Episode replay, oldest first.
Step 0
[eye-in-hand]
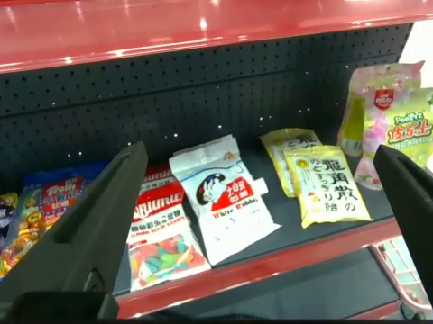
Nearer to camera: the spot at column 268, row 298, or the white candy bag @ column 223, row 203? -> The white candy bag @ column 223, row 203
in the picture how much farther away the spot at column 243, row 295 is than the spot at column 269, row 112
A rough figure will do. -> Approximately 18 centimetres
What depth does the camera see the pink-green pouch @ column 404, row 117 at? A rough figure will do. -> Approximately 50 centimetres
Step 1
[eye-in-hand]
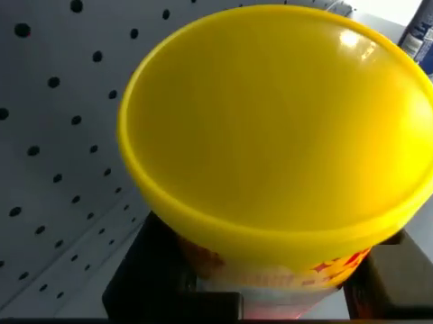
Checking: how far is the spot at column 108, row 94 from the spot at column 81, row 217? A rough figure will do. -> Approximately 9 centimetres
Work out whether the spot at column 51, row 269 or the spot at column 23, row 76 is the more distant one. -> The spot at column 51, row 269
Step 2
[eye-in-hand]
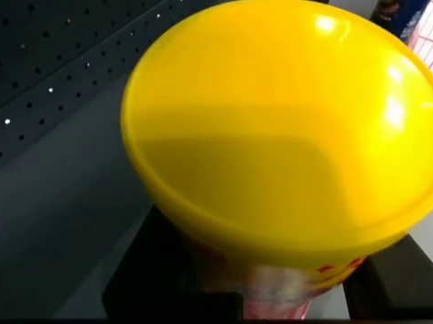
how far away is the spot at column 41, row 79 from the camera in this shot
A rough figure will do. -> Approximately 32 centimetres
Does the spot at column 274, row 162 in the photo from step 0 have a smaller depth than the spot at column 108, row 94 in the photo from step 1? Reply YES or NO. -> NO
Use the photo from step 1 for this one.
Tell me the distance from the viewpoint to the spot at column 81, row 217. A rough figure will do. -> Approximately 22 centimetres
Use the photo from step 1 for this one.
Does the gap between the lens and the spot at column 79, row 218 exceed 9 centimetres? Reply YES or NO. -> YES
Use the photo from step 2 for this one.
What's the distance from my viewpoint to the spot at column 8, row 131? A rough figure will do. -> Approximately 31 centimetres
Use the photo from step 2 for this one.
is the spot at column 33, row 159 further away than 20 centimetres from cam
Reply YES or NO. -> YES
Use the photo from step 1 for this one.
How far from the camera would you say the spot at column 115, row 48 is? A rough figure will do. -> Approximately 18 centimetres
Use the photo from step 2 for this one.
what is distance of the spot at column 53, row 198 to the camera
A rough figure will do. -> Approximately 30 centimetres
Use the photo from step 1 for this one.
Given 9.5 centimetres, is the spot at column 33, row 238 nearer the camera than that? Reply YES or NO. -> NO
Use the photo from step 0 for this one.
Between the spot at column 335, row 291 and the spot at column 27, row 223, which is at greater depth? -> The spot at column 335, row 291
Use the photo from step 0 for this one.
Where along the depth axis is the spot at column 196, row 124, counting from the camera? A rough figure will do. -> Approximately 64 centimetres
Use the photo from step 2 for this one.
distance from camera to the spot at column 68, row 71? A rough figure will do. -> Approximately 34 centimetres
